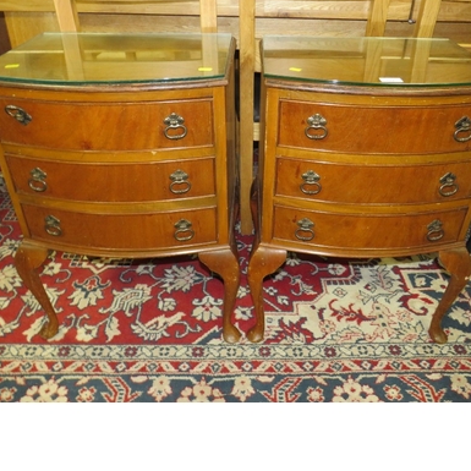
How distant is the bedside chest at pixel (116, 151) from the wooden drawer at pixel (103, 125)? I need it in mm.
57 millimetres
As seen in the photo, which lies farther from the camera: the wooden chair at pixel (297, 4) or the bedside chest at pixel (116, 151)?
the wooden chair
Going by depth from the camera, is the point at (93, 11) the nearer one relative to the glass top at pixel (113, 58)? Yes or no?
no
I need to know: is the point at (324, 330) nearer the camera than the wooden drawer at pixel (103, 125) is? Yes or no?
no
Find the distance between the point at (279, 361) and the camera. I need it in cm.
127.3 centimetres
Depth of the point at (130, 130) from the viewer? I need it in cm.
103.1 centimetres
